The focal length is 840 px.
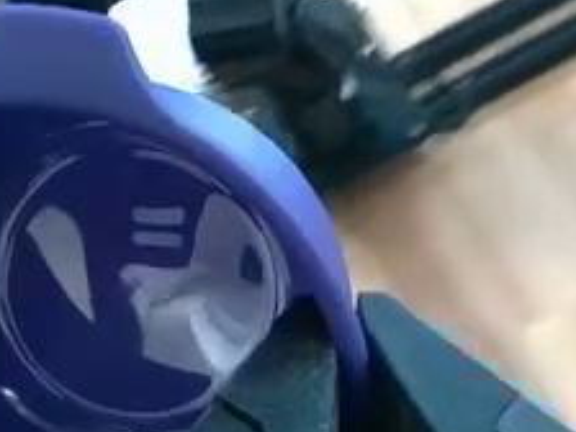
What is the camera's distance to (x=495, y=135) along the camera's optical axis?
0.569 metres

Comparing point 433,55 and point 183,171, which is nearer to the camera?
point 183,171

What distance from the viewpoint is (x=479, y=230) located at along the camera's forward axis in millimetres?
525

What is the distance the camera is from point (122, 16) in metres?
0.899

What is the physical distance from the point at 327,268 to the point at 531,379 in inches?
15.23

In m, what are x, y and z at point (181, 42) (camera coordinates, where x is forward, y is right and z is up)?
(0.806, -0.104, 0.170)

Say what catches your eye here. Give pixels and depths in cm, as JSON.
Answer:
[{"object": "purple cup", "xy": [9, 315], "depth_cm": 14.1}]

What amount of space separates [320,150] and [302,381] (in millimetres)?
506

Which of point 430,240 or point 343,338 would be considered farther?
point 430,240

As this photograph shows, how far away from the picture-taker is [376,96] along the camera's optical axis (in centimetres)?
58.5

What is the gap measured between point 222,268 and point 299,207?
0.131ft

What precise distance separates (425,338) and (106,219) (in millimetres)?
66

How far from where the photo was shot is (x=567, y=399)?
0.434 meters

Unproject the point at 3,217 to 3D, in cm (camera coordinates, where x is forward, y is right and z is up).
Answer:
(13.5, -4.7, 0.0)

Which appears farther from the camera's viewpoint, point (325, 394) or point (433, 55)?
point (433, 55)

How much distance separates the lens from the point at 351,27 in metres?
0.557

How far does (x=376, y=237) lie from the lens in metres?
0.555

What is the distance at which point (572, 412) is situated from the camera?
0.428 meters
